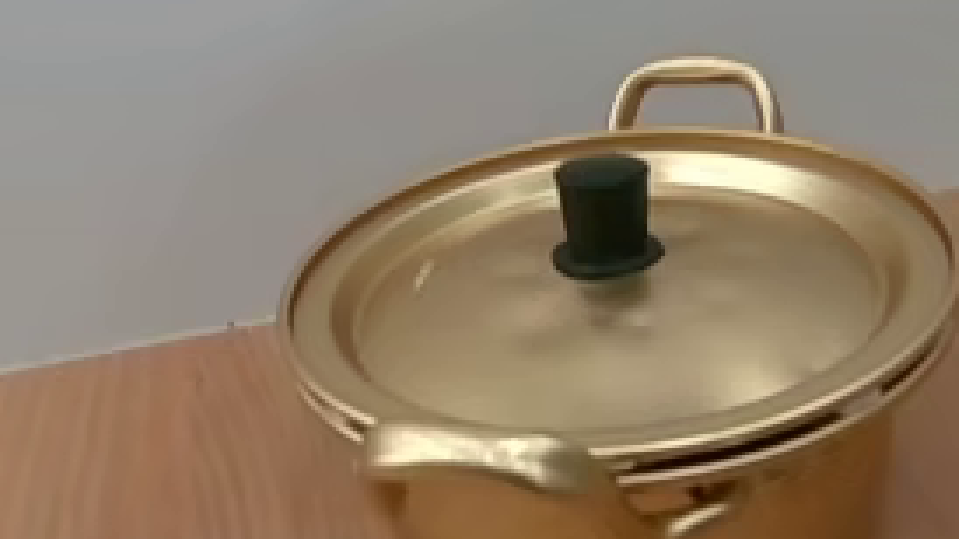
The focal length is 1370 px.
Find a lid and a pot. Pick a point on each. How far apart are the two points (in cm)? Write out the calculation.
Lid: at (642, 292), depth ≈ 32.7 cm
Pot: at (617, 358), depth ≈ 30.6 cm
Difference in the image plane ≈ 1.8 cm
Depth difference = 32.7 − 30.6 = 2.1 cm
Straight-line distance = √(difference in the image plane² + depth difference²) = √(1.8² + 2.1²) = 2.8 cm
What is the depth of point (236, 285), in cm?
50.4
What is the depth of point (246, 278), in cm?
50.3
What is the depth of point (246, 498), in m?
0.408
